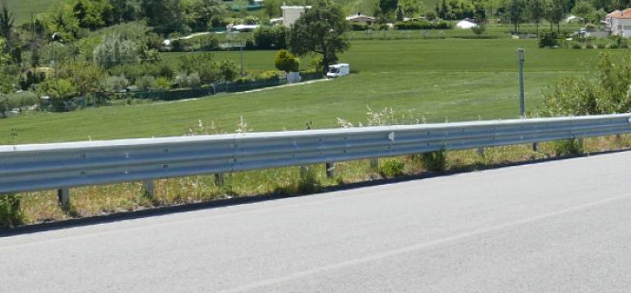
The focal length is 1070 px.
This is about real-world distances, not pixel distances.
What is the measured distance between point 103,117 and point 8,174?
59909mm

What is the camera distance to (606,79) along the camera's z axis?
3402 centimetres

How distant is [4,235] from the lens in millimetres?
10570

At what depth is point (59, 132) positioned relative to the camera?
198 ft

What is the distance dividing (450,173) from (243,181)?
4.58 meters

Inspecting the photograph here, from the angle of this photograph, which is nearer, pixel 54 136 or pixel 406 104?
pixel 54 136

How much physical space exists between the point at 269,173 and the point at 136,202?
9.51ft

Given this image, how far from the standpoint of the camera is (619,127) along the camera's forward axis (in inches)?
993

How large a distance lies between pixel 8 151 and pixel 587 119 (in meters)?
15.3

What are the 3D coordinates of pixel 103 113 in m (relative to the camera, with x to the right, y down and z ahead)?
(-14.23, -2.26, 73.55)

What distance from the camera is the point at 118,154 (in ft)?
40.4

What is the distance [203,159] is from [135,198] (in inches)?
44.1

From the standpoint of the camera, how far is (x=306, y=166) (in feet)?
50.0

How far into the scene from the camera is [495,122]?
19962 mm

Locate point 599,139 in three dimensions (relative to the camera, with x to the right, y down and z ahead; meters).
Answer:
(6.93, -0.16, 25.83)

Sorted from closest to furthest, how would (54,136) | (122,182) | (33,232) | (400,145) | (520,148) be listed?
(33,232), (122,182), (400,145), (520,148), (54,136)

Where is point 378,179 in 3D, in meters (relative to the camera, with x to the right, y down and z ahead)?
(0.96, 0.50, 16.23)

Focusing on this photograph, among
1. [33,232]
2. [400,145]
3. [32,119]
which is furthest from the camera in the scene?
[32,119]

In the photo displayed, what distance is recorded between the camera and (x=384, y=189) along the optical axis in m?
15.0

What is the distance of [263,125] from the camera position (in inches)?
2308

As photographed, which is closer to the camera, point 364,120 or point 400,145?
point 400,145

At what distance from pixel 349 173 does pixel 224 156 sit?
3108 millimetres

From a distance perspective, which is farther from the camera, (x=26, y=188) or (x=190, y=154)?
(x=190, y=154)
